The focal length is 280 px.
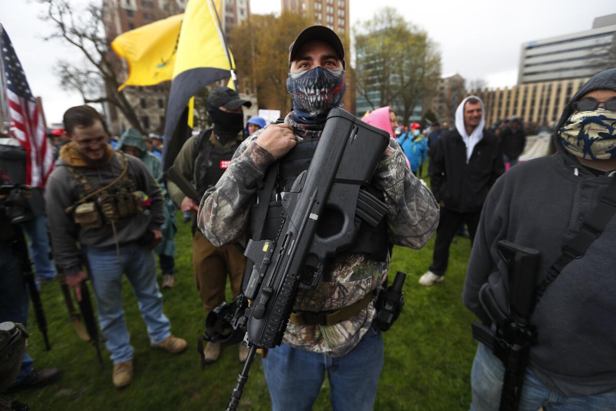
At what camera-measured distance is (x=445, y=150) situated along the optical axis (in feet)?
12.6

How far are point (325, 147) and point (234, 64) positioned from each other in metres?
2.98

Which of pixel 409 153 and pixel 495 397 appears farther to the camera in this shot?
pixel 409 153

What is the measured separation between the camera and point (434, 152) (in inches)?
161

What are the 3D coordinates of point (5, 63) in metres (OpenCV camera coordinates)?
(-3.07, -1.44, 2.84)

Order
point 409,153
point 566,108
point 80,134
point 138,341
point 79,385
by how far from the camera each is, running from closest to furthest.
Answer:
1. point 566,108
2. point 80,134
3. point 79,385
4. point 138,341
5. point 409,153

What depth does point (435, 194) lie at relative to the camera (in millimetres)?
4035

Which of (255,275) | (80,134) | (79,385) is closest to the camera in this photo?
(255,275)

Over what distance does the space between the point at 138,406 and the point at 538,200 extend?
327cm

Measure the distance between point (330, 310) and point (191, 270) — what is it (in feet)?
13.4

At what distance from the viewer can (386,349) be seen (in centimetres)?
287

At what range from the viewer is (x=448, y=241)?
3789mm

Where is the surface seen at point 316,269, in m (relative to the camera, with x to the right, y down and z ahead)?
(0.04, 0.25, 1.11)

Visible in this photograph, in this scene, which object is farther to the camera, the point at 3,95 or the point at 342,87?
the point at 3,95

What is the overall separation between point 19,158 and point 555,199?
17.7 ft

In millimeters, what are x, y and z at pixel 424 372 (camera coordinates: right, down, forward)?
(1089, 1556, 2611)

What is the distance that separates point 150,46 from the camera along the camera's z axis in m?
4.30

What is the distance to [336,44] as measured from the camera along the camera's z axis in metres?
1.37

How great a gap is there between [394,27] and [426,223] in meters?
34.3

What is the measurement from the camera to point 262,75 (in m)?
18.2

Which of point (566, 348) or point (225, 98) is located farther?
point (225, 98)

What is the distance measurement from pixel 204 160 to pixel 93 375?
7.70ft

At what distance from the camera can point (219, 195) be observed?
1276 millimetres
